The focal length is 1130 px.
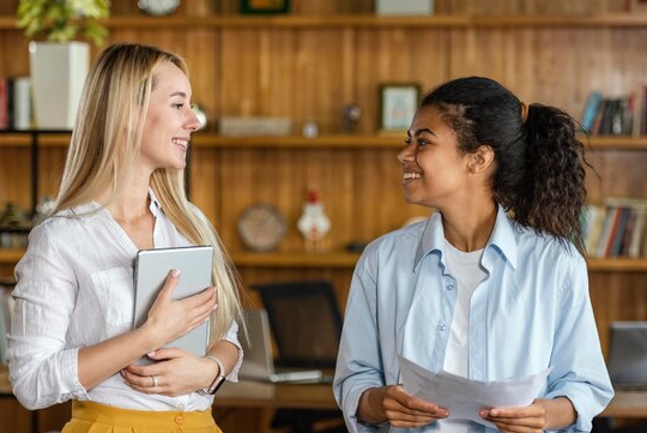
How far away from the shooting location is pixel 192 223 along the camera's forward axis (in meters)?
2.08

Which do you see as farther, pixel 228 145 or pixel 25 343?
pixel 228 145

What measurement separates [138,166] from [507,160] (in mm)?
649

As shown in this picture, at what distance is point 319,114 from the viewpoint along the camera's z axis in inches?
200

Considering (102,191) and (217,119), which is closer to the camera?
(102,191)

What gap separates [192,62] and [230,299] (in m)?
3.21

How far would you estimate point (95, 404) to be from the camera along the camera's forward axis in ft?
6.19

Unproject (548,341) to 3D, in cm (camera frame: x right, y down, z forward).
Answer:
(37, 21, 187)

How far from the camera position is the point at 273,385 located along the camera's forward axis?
12.7ft

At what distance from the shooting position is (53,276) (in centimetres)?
184

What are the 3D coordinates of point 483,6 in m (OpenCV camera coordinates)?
(0.70, -0.92, 4.97)

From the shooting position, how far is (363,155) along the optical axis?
16.7ft

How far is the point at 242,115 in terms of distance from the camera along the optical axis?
16.8 ft

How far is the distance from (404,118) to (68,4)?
1.64 m

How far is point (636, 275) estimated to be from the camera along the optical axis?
5004mm

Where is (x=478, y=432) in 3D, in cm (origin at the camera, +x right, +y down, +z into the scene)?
(26, 35, 186)

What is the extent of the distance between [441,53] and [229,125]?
3.25ft

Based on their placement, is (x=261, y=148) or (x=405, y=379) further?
(x=261, y=148)

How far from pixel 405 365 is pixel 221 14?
358 centimetres

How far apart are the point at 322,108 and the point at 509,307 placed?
10.8 ft

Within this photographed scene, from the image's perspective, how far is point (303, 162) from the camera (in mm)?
5126
